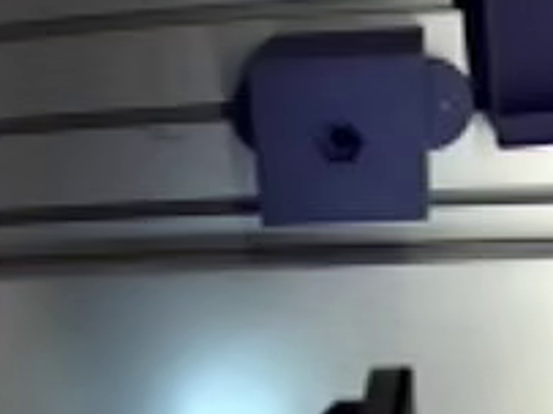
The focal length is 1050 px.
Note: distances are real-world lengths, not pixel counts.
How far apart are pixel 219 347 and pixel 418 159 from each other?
0.170 metres

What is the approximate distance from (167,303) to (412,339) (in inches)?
5.14

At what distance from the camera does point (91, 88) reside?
1.747ft

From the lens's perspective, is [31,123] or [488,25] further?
[31,123]

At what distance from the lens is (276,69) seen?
445 millimetres

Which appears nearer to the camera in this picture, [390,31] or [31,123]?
[390,31]

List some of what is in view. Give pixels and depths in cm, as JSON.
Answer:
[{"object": "dark tray", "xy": [524, 42], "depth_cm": 48.4}, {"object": "blue block", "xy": [339, 142], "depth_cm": 45.8}]

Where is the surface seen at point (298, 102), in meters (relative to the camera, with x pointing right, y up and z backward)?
(0.009, 0.045, -0.448)

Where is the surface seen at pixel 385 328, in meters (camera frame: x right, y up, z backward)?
(0.056, -0.063, -0.539)

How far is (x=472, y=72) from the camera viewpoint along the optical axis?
0.500 metres

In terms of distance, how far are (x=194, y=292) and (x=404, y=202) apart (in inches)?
5.65

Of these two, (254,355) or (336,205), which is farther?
(254,355)

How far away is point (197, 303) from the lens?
0.549m

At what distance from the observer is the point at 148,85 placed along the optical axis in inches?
20.77

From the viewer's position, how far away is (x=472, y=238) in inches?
20.81

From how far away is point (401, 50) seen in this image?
449 mm

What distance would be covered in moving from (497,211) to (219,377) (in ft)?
0.568

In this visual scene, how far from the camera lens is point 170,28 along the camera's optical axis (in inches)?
20.32
